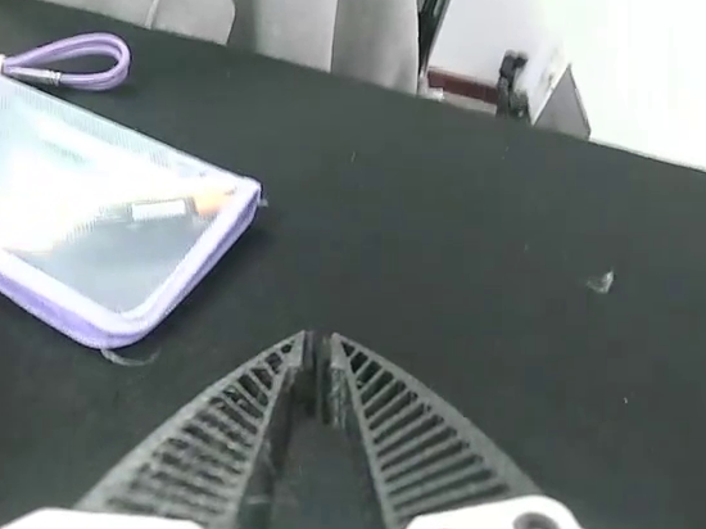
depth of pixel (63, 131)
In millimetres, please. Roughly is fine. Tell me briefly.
Around 382 millimetres.

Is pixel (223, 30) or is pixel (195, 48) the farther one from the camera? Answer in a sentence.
That would be pixel (223, 30).

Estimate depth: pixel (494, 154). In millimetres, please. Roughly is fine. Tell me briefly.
438 millimetres.

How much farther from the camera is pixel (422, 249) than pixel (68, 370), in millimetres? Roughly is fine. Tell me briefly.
Around 84 millimetres deeper.

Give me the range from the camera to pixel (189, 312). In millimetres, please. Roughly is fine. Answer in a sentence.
It's roughly 313 millimetres from the lens.

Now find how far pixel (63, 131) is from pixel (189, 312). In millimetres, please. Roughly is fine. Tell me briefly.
Around 167 millimetres.

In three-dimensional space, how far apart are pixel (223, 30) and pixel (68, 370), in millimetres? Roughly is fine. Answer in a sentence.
My estimate is 435 millimetres.

